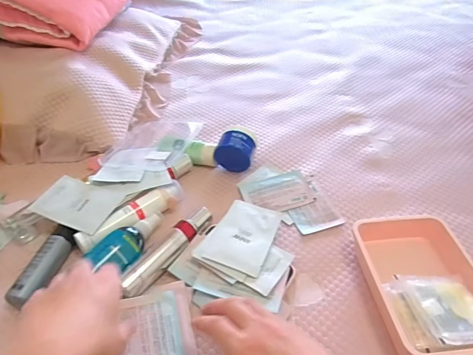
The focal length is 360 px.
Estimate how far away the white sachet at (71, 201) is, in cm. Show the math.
Endpoints: (28, 209), (125, 194)
Actual size ~ 15.6 cm
Apparent size = sqrt((125 - 28)**2 + (209 - 194)**2) = 98 px
Depth = focal length * actual size / apparent size = 360 * 15.6 / 98 = 57.3 cm
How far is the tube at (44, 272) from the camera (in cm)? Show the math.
Endpoints: (73, 229), (13, 307)
Actual size ~ 13.8 cm
Apparent size = sqrt((73 - 13)**2 + (307 - 229)**2) = 98 px
Depth = focal length * actual size / apparent size = 360 * 13.8 / 98 = 50.7 cm
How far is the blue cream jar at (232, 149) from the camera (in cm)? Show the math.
Endpoints: (242, 128), (228, 171)
Actual size ~ 8.4 cm
Apparent size = sqrt((242 - 228)**2 + (171 - 128)**2) = 45 px
Depth = focal length * actual size / apparent size = 360 * 8.4 / 45 = 67.2 cm
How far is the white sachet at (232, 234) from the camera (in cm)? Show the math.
Endpoints: (194, 250), (259, 273)
Actual size ~ 10.5 cm
Apparent size = sqrt((259 - 194)**2 + (273 - 250)**2) = 69 px
Depth = focal length * actual size / apparent size = 360 * 10.5 / 69 = 54.8 cm
